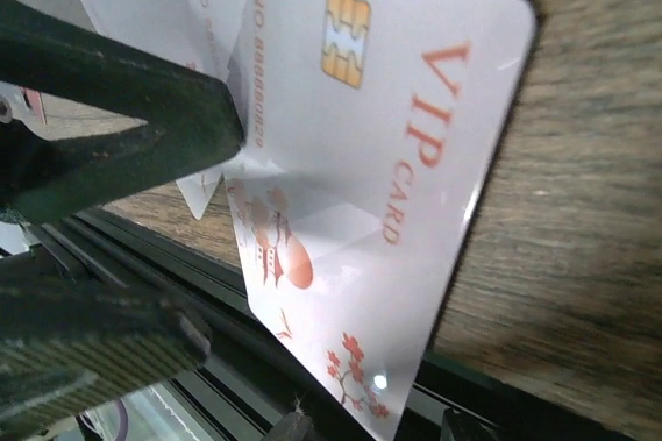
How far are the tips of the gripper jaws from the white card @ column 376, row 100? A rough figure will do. Around 0.07 m to the white card @ column 376, row 100.
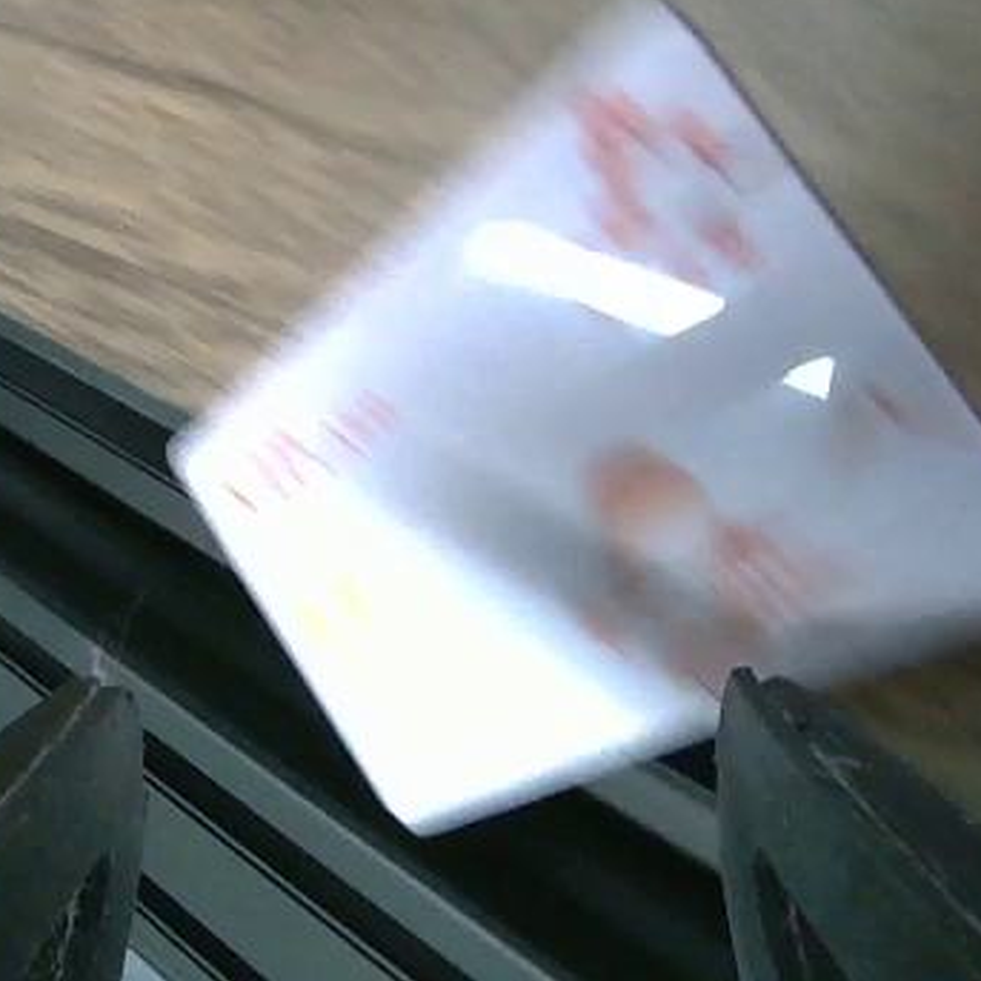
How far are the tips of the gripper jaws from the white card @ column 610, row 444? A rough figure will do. Around 0.03 m to the white card @ column 610, row 444.
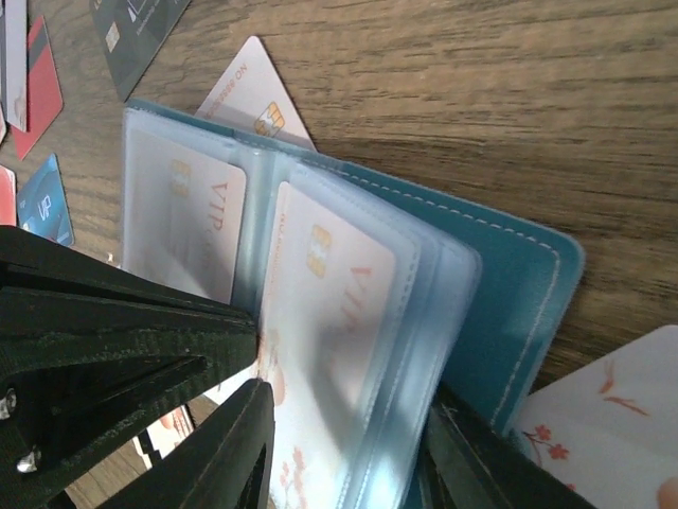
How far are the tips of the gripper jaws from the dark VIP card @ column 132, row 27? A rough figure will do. Around 0.17 m to the dark VIP card @ column 132, row 27.
